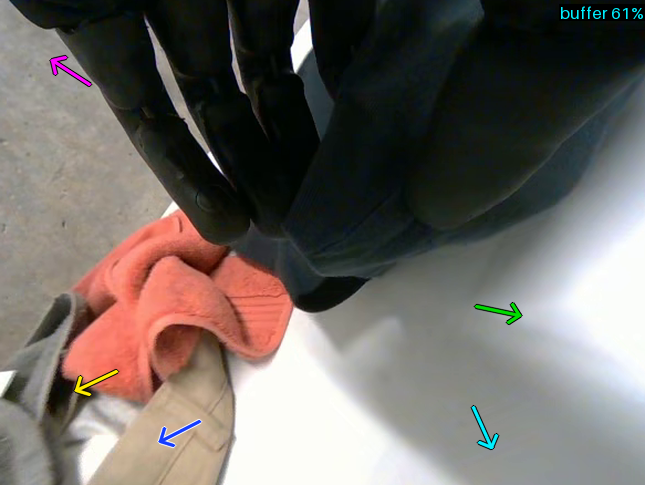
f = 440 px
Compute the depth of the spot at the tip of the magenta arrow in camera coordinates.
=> 55.0 cm
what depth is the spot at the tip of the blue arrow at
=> 26.6 cm
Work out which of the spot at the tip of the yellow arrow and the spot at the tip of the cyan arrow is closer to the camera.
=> the spot at the tip of the cyan arrow
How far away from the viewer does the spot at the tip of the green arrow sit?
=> 21.7 cm
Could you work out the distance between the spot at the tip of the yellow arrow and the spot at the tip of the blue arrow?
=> 11.5 cm
